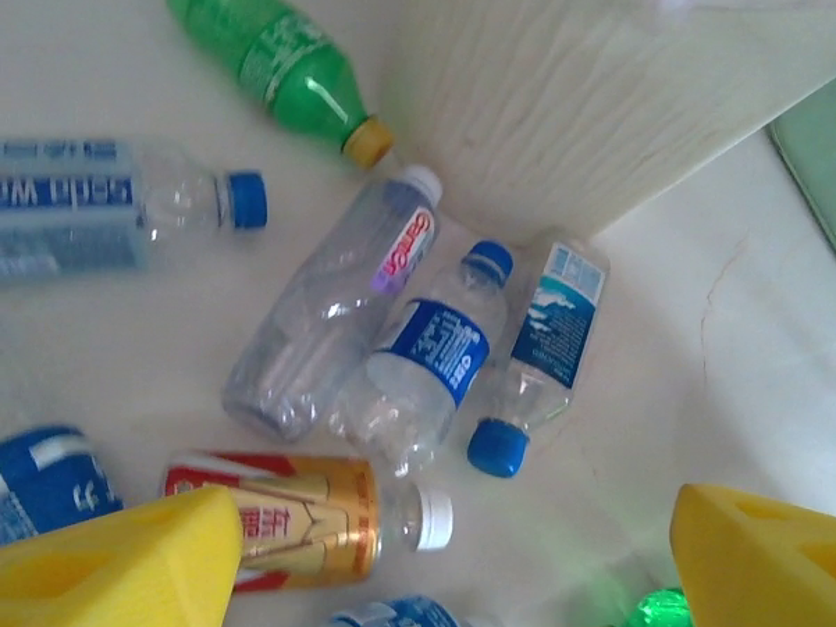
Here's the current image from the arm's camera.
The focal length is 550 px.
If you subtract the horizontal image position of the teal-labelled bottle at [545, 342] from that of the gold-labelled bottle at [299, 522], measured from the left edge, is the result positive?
no
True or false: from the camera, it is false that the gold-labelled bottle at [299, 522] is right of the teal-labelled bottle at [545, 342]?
true
